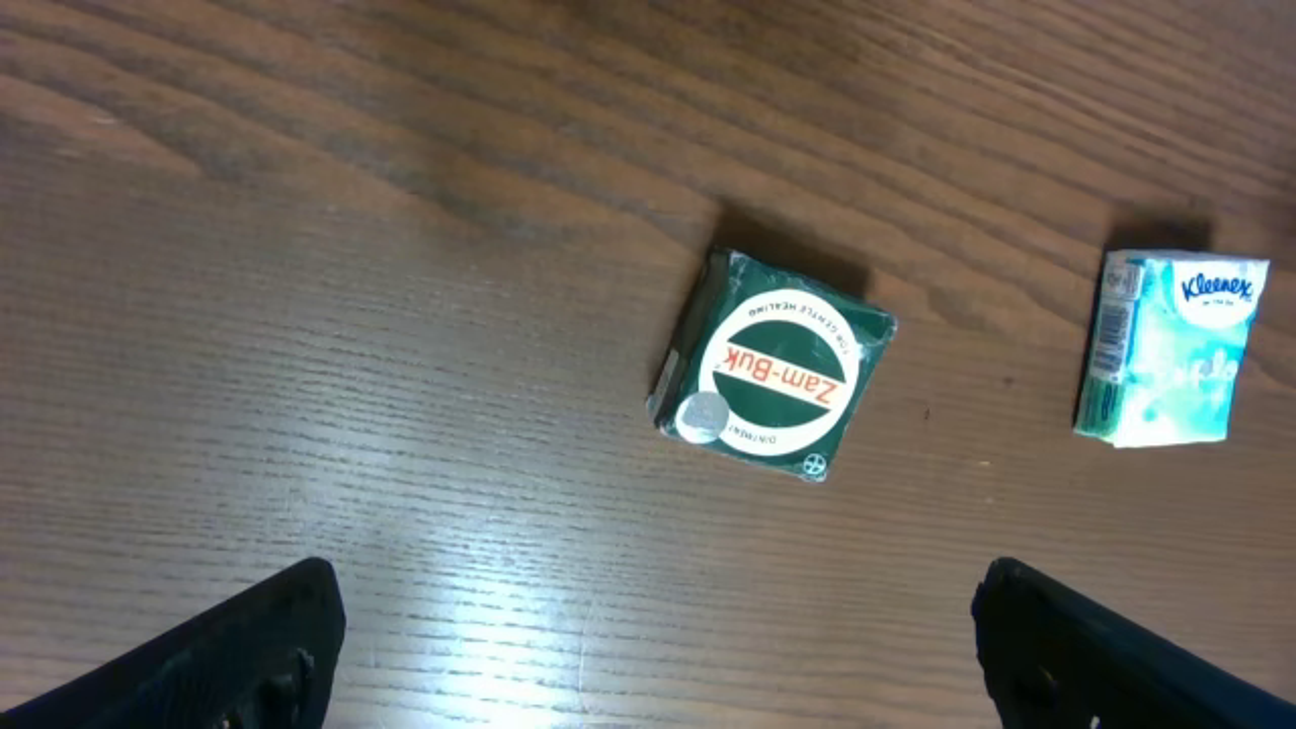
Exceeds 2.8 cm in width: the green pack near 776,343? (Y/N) Y
